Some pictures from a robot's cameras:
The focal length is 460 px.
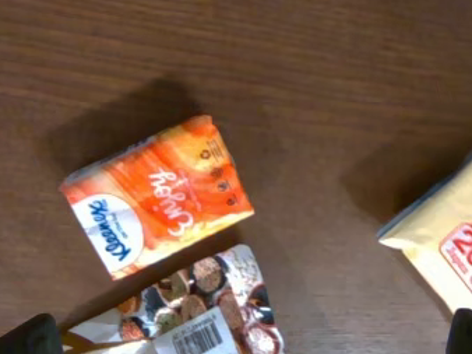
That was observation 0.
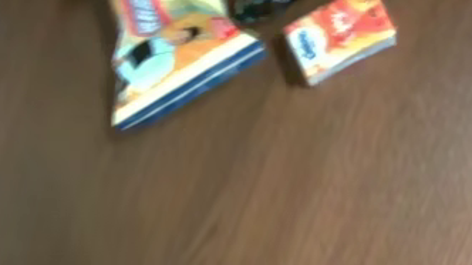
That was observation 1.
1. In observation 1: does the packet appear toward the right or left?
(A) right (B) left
(A) right
